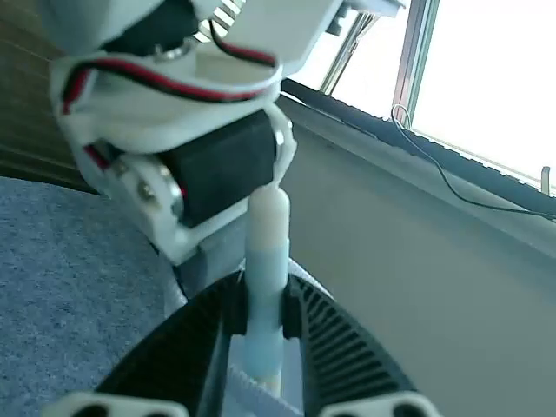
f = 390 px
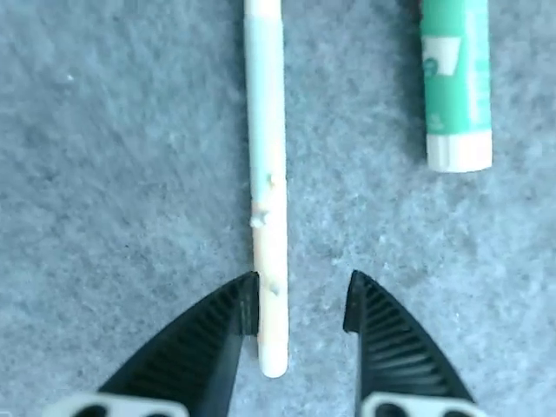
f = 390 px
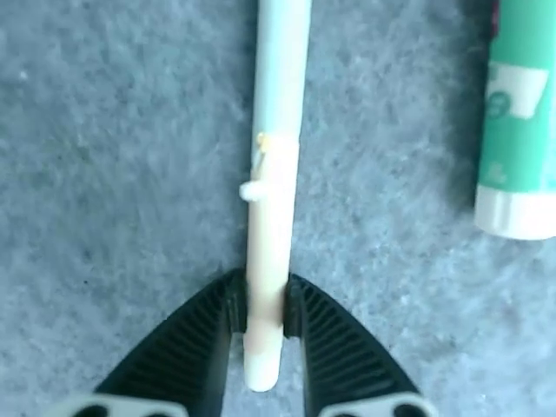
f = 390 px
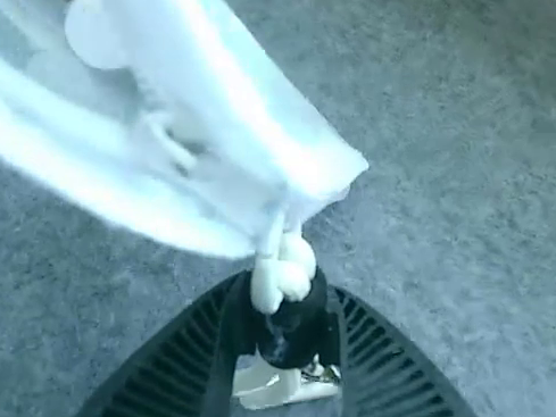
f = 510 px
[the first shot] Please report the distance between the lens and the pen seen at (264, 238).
10.9 cm
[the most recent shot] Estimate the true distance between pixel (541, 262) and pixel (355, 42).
17.0 cm
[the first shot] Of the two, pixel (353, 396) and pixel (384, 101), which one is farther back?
pixel (384, 101)
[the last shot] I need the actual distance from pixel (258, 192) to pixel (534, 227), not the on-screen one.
20.0 cm
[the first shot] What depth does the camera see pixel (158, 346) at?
9.1 cm
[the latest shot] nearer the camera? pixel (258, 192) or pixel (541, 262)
pixel (258, 192)
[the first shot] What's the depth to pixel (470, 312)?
43.0 cm
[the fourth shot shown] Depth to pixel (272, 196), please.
11.5 cm
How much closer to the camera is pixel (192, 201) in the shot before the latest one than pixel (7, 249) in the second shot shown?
3.4 cm
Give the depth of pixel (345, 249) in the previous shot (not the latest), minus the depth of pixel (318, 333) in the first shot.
2.0 cm
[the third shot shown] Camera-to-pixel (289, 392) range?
13.3 cm
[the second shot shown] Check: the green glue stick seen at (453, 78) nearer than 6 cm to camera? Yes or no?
no
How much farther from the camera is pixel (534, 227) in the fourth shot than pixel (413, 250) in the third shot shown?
14.2 cm
